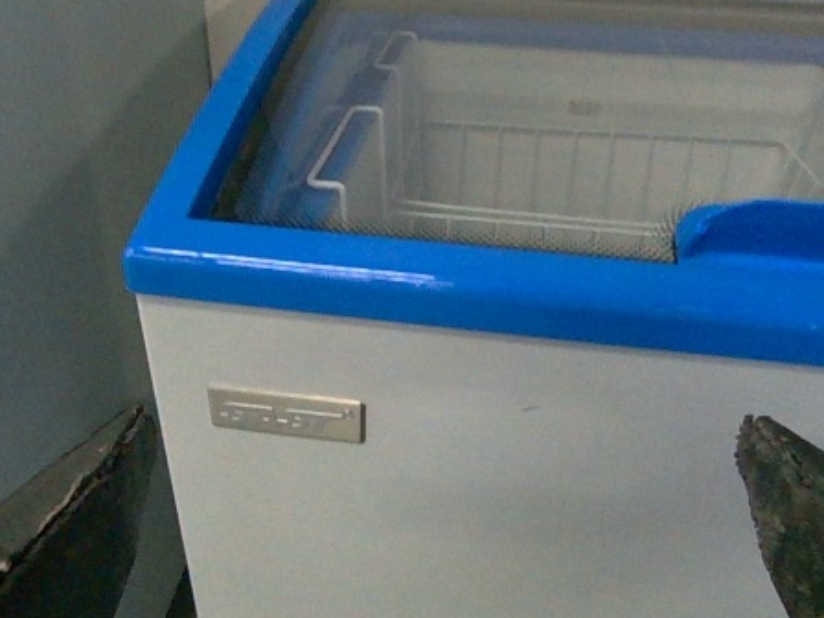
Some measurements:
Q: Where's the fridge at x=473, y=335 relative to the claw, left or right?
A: Right
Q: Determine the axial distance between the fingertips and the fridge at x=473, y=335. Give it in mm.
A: 160 mm
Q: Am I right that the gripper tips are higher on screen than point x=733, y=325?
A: No
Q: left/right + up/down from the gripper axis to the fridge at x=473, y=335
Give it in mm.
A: 28 mm right, then 91 mm down
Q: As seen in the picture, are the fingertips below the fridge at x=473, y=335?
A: Yes
